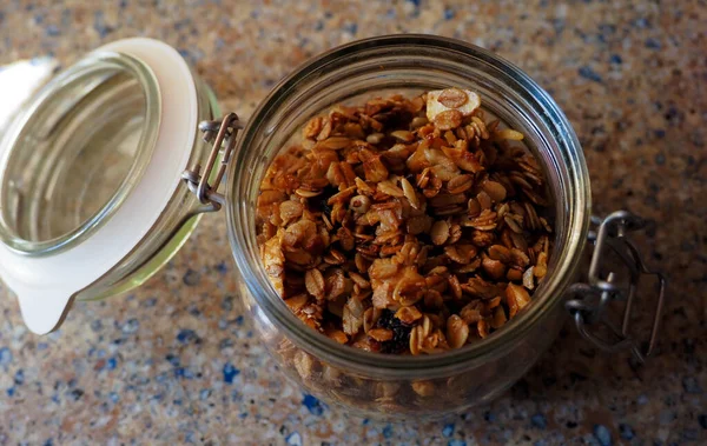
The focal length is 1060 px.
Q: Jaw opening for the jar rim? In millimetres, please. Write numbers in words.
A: Ninety-four millimetres
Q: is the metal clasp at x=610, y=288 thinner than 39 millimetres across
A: Yes
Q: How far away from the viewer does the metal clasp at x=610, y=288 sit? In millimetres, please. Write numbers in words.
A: Two hundred seventy-five millimetres
